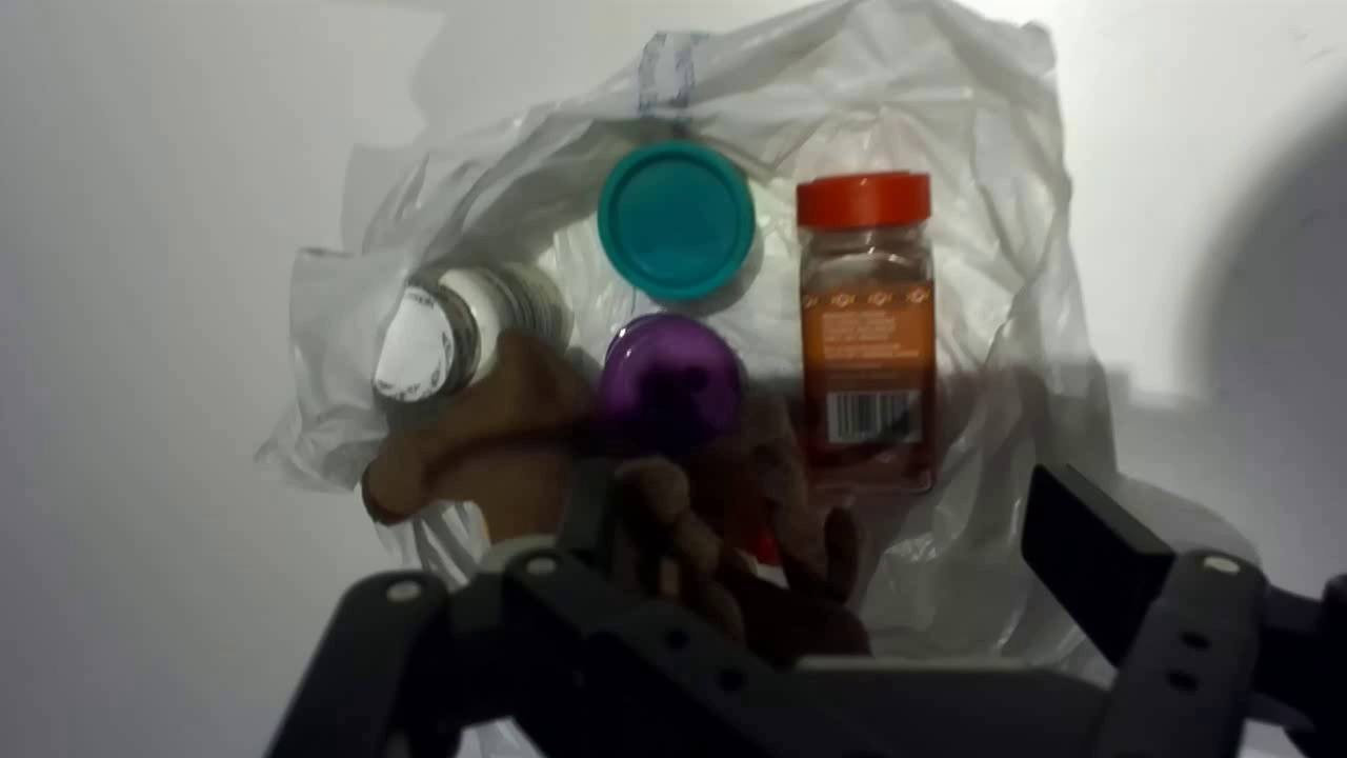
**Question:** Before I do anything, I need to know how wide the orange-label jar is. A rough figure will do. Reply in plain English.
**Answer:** About 4 cm, judging by the image.

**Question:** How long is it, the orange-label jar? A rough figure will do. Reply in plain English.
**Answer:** I'd guess 11 cm.

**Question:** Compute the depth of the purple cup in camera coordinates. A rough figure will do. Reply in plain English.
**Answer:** Maybe 26 cm.

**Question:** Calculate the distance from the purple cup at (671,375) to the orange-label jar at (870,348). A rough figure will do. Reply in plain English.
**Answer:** They're about 7 cm apart.

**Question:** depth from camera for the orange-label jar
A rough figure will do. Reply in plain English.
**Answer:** I'd say 25 cm.

